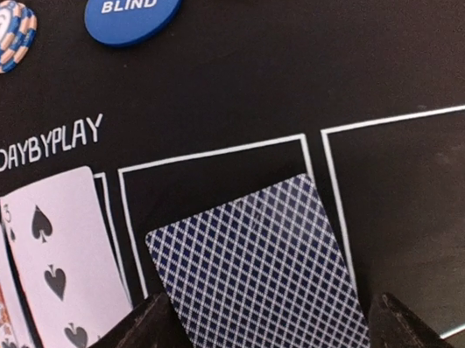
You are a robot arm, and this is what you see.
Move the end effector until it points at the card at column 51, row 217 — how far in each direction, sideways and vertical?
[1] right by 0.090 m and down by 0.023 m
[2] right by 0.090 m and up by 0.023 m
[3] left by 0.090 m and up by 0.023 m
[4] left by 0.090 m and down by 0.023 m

3

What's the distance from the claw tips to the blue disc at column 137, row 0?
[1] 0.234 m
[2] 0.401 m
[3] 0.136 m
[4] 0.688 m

3

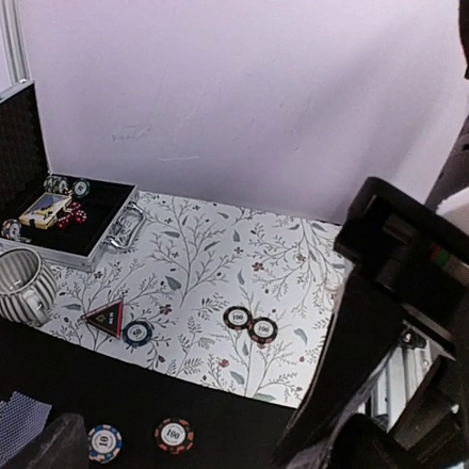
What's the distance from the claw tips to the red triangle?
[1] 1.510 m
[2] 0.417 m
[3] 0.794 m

2

